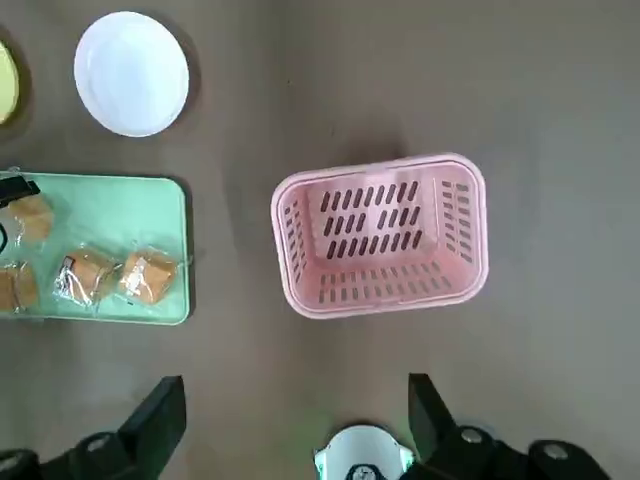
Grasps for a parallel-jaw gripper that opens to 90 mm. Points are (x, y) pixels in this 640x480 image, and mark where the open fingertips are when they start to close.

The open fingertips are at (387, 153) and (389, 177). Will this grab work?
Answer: Yes

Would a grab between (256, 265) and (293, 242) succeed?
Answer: No

